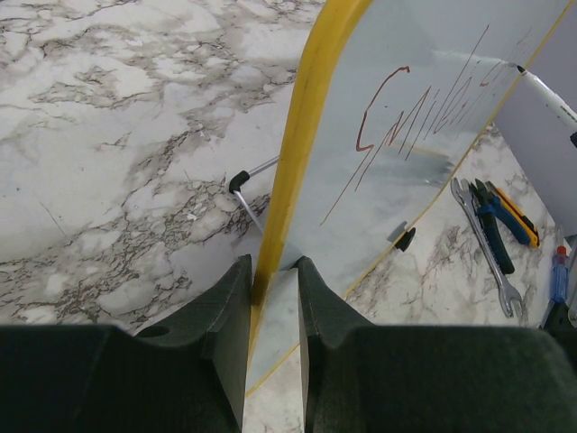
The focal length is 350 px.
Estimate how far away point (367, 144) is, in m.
0.13
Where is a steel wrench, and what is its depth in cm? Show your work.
Position in the image: (509, 293)
Edges: (460, 184), (512, 303)
Size in pixels = sqrt((512 - 460)^2 + (303 - 184)^2) = 130 px
True size ≈ 19.5 cm
Depth = focal length * true size / size in pixels = 350 * 19.5 / 130 = 52.5 cm
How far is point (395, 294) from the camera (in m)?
0.41
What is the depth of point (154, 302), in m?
0.27
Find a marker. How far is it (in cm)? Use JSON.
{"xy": [557, 105], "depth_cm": 27.6}
